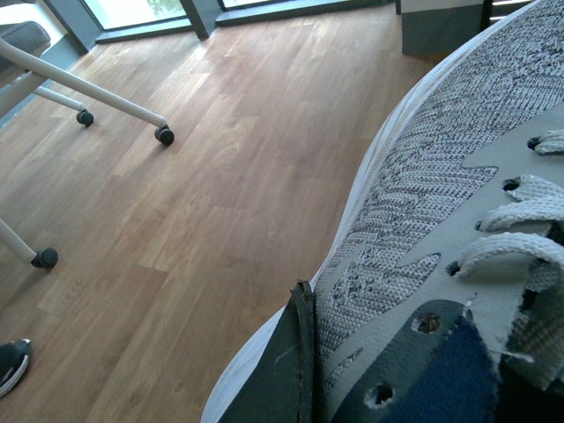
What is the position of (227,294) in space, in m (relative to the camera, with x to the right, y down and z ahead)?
(-0.109, 0.157, 0.705)

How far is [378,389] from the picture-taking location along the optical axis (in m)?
0.07

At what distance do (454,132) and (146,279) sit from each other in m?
0.80

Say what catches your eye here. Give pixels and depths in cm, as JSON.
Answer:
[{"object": "wooden floor", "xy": [211, 202], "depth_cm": 88.5}, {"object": "knit sneaker", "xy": [440, 185], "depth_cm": 9.2}]

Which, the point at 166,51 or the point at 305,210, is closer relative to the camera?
the point at 305,210

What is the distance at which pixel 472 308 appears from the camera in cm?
6.8

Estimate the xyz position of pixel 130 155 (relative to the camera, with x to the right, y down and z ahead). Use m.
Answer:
(-0.502, -0.202, 1.163)

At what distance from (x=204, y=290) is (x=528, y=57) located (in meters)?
0.70

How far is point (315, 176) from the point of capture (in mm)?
820

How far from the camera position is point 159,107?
130.7 centimetres

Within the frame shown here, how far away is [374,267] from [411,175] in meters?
0.03

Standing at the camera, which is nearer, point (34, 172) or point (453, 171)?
point (453, 171)

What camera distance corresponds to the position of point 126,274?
0.83m

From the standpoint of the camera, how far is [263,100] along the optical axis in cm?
110.1

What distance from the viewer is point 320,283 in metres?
0.10

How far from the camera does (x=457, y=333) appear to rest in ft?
0.21

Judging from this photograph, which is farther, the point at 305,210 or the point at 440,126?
the point at 305,210

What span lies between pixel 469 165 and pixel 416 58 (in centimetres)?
104.8
